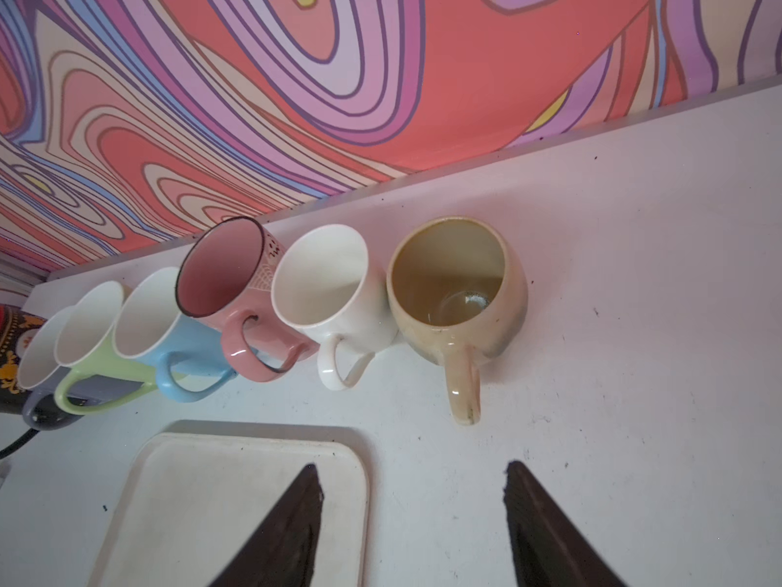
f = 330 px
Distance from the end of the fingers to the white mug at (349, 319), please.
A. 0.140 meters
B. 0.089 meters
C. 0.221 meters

A

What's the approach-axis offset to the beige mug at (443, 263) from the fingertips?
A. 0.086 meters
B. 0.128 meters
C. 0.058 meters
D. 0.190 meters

D

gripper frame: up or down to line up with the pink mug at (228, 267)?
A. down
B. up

A

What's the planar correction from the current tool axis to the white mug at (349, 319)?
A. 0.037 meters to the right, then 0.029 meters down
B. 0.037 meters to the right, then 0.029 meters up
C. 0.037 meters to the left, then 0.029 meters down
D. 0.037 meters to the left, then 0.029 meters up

C

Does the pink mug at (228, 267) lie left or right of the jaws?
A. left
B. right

A

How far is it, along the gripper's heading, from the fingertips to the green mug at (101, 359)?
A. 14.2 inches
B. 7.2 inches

B

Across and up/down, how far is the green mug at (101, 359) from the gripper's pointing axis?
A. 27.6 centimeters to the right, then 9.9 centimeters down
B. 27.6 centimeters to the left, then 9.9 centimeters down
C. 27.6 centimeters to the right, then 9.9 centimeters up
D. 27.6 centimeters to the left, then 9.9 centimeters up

B

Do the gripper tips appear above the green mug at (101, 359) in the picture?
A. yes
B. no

B

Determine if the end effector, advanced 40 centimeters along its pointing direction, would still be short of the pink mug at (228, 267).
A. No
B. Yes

A

